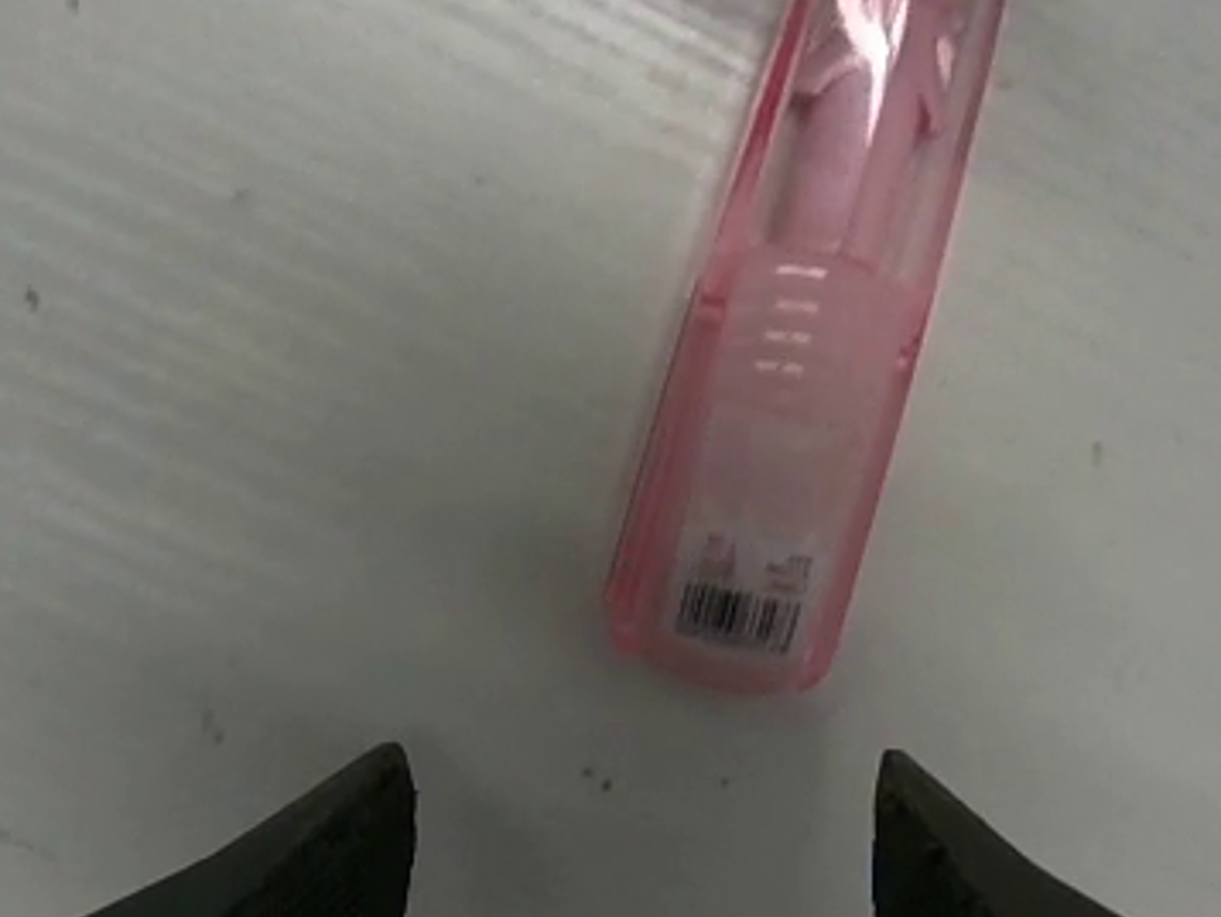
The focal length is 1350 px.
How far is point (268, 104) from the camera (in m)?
0.137
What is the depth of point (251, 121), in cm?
13.7
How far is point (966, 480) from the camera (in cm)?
15.9
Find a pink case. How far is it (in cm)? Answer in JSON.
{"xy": [750, 511], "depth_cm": 14.5}
